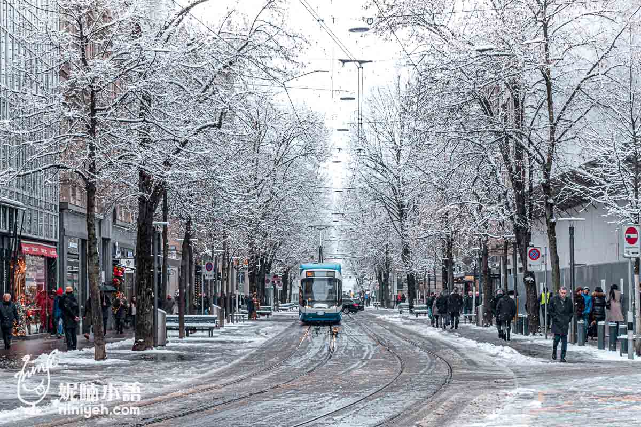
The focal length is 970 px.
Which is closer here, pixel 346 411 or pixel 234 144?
pixel 346 411

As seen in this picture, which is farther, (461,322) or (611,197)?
(461,322)

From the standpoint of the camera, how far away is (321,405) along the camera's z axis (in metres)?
14.6

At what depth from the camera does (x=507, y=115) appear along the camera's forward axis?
104 feet

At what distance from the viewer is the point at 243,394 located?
16266 mm

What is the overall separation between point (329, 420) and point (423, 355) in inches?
534

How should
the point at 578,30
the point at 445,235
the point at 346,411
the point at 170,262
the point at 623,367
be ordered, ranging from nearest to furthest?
the point at 346,411
the point at 623,367
the point at 578,30
the point at 445,235
the point at 170,262

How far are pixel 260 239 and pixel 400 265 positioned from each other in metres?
19.5

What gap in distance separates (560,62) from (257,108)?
984 cm

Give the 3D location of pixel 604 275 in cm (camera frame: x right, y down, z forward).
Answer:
(1033, 224, 3531)

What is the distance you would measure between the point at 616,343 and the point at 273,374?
10.8m

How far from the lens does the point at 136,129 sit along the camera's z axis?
74.7 ft

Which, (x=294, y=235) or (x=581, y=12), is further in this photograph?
(x=294, y=235)

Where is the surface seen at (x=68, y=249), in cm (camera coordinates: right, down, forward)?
(-1014, 145, 3916)

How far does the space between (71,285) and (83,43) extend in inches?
764

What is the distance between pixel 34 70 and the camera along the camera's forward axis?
30.1 meters

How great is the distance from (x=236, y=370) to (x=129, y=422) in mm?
8719

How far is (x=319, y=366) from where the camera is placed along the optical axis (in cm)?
2242

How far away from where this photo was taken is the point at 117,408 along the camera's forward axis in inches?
558

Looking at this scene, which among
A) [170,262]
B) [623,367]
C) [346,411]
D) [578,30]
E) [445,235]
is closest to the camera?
[346,411]

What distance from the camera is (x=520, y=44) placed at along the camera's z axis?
2720 centimetres

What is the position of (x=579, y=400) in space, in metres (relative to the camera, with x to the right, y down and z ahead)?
(4.01, 2.89, 15.02)

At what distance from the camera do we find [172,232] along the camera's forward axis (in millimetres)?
63344
